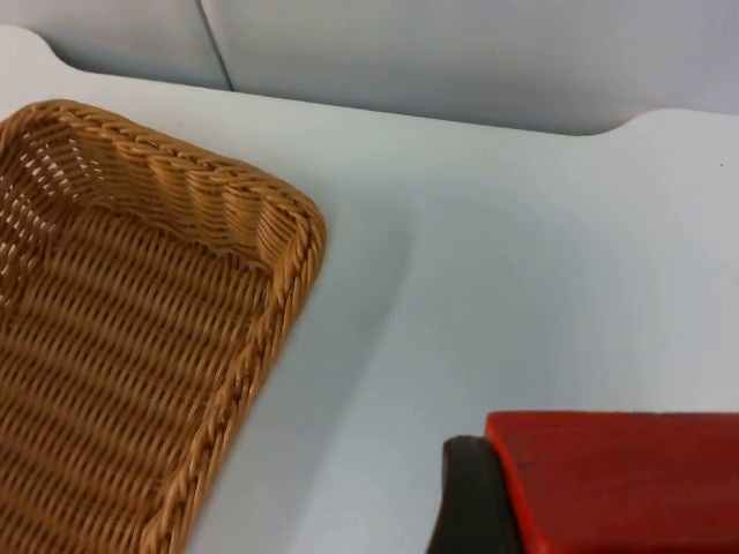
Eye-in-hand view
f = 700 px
**Question:** Where along the depth axis is the basket located at (283,290), counting from the camera? A rough figure will do. Reply in plain English.
**Answer:** Estimated at 339 mm.

**Question:** Give me the range from the camera to the point at (702,231). A rough figure will do. Reply in plain English.
**Answer:** Roughly 406 mm from the viewpoint.

**Question:** Estimate the real-world distance between the point at (387,206) and the basket located at (283,290). A rough figure will do. Reply in plain English.
**Answer:** About 111 mm apart.

**Question:** Range to the point at (404,365)? A rough figure will do. Reply in plain English.
**Answer:** Close to 388 mm.

**Question:** The point at (404,365) is how far from the point at (419,58)? A rough figure will do. Reply in plain English.
**Answer:** Just about 192 mm.

**Question:** camera to the point at (419,58) distance pls
A rough figure will do. Reply in plain English.
**Answer:** Close to 436 mm.

**Question:** Estimate how far the point at (702,231) lies from the point at (375,27) in the physical scene. A rough figure will do. Reply in plain English.
**Answer:** Close to 223 mm.

